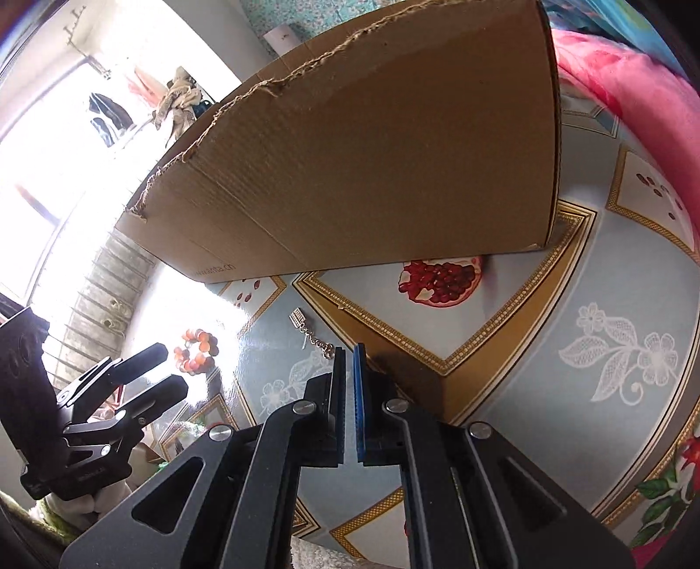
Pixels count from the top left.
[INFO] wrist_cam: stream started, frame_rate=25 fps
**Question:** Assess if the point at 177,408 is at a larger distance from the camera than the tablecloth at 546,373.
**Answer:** yes

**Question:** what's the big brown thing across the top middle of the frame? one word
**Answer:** Box

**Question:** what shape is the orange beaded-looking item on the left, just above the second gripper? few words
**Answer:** A round ring

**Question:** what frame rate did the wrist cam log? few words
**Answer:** 25 fps

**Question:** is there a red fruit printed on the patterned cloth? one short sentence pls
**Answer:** Yes, a cut red fruit is printed on it.

